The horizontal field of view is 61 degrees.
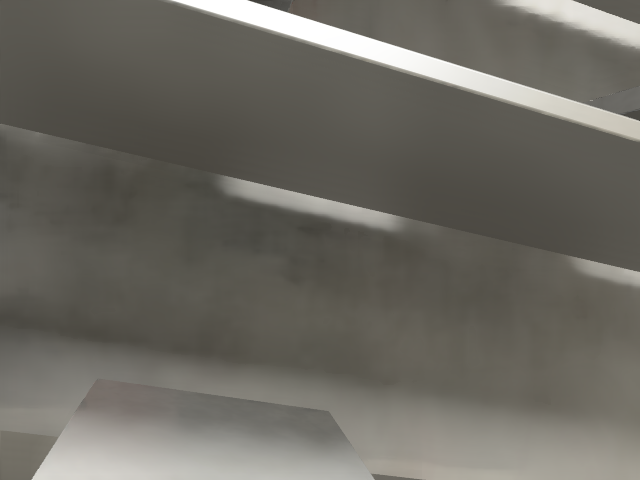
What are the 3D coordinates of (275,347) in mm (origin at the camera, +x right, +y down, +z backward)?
(-110, 267, -1341)

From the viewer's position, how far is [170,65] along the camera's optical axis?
1.318 ft

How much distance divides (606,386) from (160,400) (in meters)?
1.30

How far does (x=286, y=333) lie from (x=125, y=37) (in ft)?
3.46

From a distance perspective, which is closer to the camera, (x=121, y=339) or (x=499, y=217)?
(x=499, y=217)

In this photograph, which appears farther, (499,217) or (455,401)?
(455,401)

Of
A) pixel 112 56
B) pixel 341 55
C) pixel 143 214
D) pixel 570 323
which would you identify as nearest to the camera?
pixel 341 55

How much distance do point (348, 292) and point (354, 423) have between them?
0.34m

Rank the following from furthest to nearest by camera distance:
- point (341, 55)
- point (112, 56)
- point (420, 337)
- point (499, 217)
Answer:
point (420, 337) > point (499, 217) > point (112, 56) > point (341, 55)

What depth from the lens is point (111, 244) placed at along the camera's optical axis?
1.25 m

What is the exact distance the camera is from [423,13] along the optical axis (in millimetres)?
1391

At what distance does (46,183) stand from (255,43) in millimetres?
1066

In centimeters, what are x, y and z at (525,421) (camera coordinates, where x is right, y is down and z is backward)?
(57.1, 50.4, -150.2)

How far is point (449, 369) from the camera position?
56.93 inches

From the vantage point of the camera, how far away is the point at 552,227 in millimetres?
893

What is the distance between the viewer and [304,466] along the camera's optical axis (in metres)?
0.71

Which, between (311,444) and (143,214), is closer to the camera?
(311,444)

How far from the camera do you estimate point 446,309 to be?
1.44 meters

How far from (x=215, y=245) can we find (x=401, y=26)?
0.73 meters

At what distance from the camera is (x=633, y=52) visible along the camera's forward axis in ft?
5.03

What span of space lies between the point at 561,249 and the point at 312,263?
596 mm

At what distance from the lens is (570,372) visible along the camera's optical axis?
1.53 meters

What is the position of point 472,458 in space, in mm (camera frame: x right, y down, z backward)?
(415, 594, -1471)
